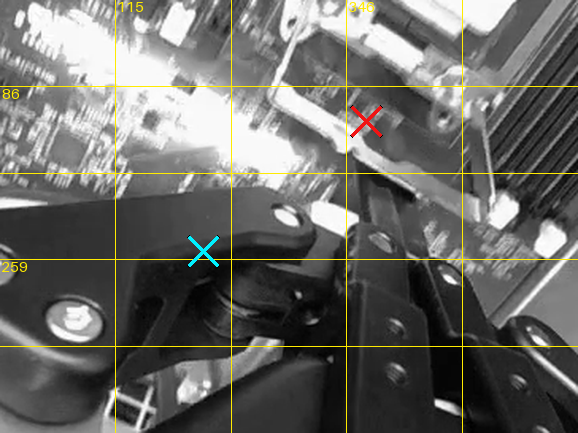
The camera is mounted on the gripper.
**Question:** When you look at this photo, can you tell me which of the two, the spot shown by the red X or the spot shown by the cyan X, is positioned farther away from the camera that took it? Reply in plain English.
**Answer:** Of the spot shown by the red X and the spot shown by the cyan X, the camera is farther from the spot shown by the red X.

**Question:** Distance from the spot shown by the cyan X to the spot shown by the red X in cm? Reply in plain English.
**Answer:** As the crow flies, the spot shown by the red X to the spot shown by the cyan X is 12.3 cm.

